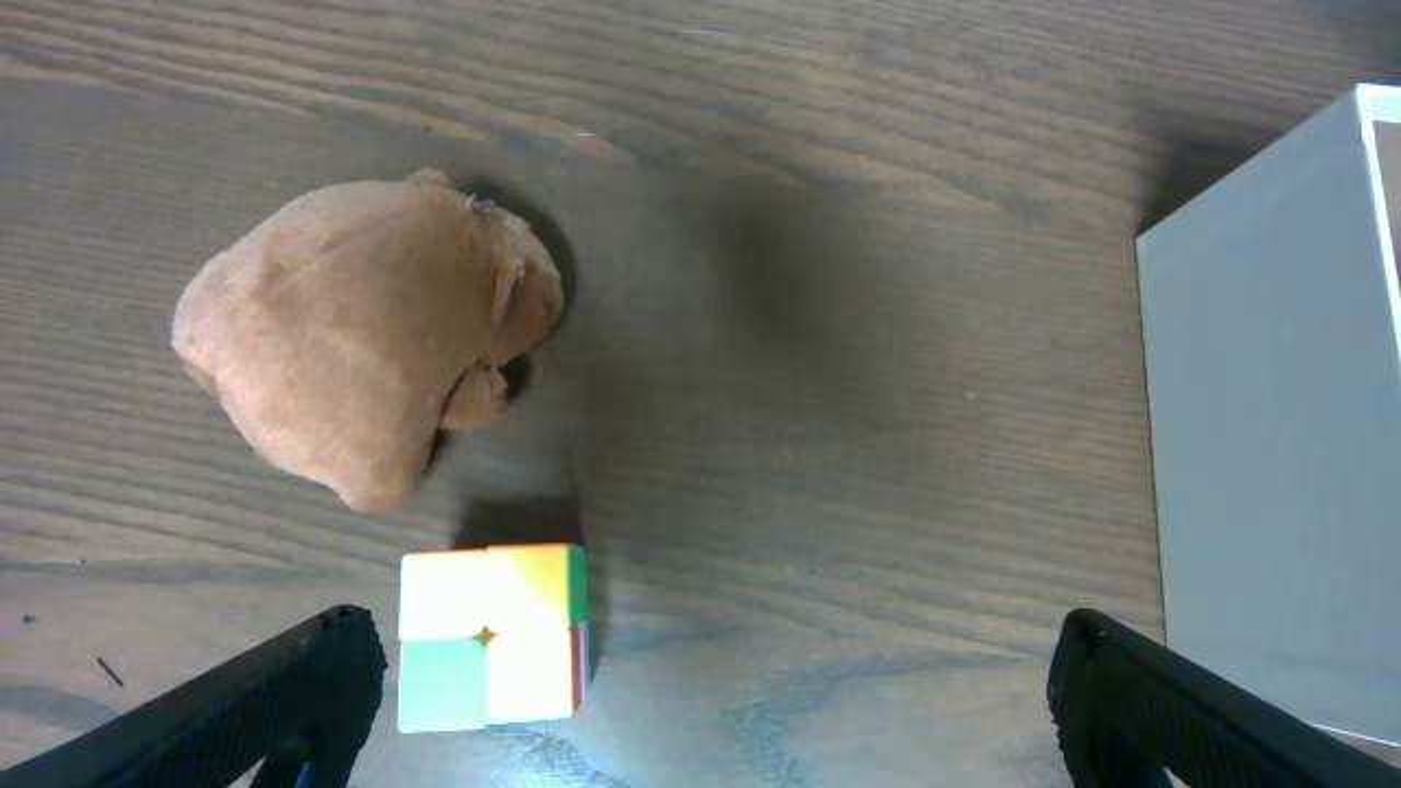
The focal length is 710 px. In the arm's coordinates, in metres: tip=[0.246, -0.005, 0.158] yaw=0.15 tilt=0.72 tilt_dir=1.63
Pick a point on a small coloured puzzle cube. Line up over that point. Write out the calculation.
Small coloured puzzle cube: pixel (493, 603)
Where the gripper would land: (667, 607)
Gap right in the image ≈ -0.051 m
Gap up in the image ≈ 0.003 m
Image right, in the arm's axes = (cos(yaw), sin(yaw)) = (cos(0.15), sin(0.15)) = (0.989, 0.149)
Image up, in the arm's axes = (-sin(yaw), cos(yaw)) = (-0.149, 0.989)
Move = gap right * image right + gap up * image up = -0.051 * (0.989, 0.149) + 0.003 * (-0.149, 0.989) = (-0.051, -0.005) m
Target = tip + move = (0.246, -0.005) + (-0.051, -0.005) = (0.195, -0.010) m
Length of the move = sqrt((-0.051)^2 + (-0.005)^2) = 0.051 m
Lined up already (within 0.02 m)? 0.051 >= 0.02, so no
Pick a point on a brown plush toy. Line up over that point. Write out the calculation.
Brown plush toy: pixel (357, 316)
Where the gripper would land: (667, 607)
Gap right in the image ≈ -0.087 m
Gap up in the image ≈ 0.078 m
Image right, in the arm's axes = (cos(yaw), sin(yaw)) = (cos(0.15), sin(0.15)) = (0.989, 0.149)
Image up, in the arm's axes = (-sin(yaw), cos(yaw)) = (-0.149, 0.989)
Move = gap right * image right + gap up * image up = -0.087 * (0.989, 0.149) + 0.078 * (-0.149, 0.989) = (-0.098, 0.064) m
Target = tip + move = (0.246, -0.005) + (-0.098, 0.064) = (0.148, 0.059) m
Length of the move = sqrt((-0.098)^2 + 0.064^2) = 0.117 m
Lined up already (within 0.02 m)? 0.117 >= 0.02, so no
